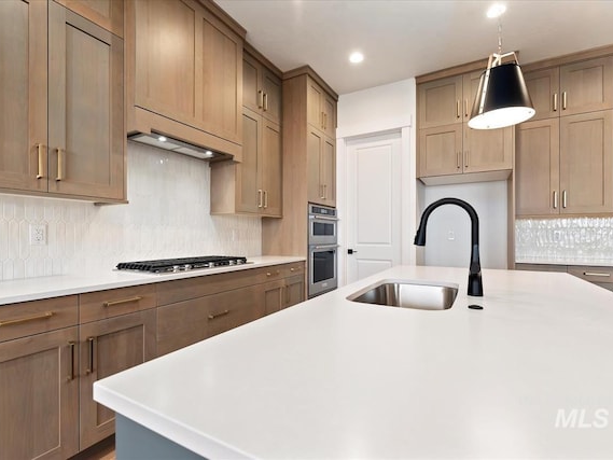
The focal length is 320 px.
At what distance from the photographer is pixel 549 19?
2.47m

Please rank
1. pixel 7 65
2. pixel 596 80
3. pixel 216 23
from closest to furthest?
pixel 7 65
pixel 216 23
pixel 596 80

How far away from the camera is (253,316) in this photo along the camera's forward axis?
2479mm

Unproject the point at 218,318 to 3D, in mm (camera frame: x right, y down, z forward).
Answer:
(-590, 590, 2140)

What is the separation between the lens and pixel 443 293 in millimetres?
1561

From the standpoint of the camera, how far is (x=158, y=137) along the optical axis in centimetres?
205

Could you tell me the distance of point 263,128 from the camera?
3.10 metres

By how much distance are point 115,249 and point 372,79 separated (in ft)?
9.82

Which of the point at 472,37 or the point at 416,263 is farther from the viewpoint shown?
the point at 416,263

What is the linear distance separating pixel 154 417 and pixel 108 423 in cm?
149

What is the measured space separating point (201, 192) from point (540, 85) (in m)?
3.38

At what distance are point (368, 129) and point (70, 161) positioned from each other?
9.61 feet

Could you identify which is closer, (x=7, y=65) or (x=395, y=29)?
(x=7, y=65)

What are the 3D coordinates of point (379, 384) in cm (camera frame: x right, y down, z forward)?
(12, 24, 51)

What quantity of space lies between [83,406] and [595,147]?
4236 mm

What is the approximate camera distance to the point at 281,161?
3387 mm

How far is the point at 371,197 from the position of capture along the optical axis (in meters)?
3.82

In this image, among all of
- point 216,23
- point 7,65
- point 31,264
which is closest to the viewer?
point 7,65

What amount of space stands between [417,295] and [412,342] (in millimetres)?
1022

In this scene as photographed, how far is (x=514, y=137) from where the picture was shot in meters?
2.99

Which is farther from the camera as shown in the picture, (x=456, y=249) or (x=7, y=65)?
(x=456, y=249)

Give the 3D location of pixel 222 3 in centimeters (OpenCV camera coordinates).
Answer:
(-61, -165, 233)

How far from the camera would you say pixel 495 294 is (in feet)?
4.11
